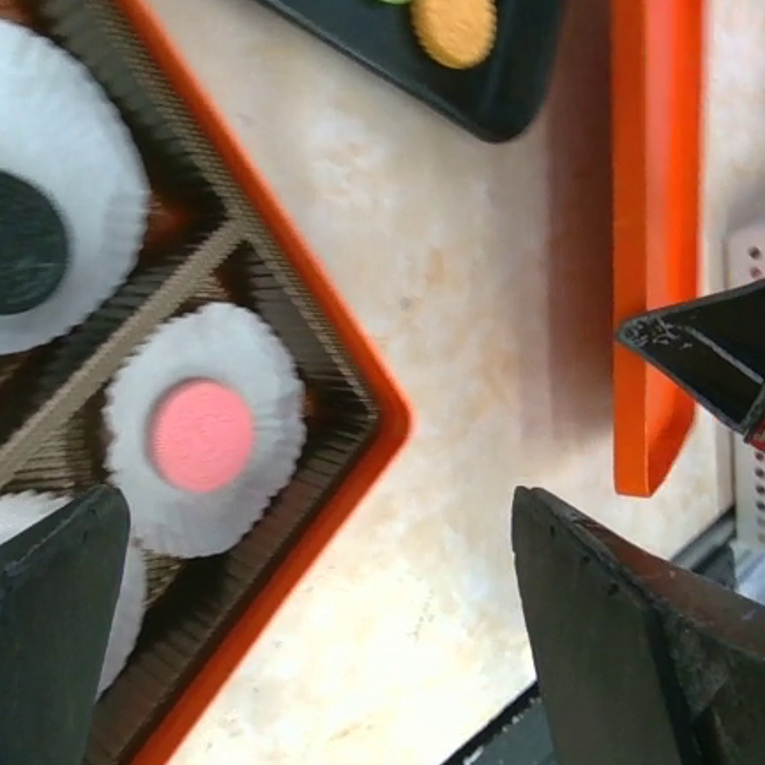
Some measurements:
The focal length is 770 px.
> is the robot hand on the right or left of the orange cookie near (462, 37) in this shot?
left
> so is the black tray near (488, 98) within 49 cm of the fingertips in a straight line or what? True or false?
true
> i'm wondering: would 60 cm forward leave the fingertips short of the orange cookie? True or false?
false
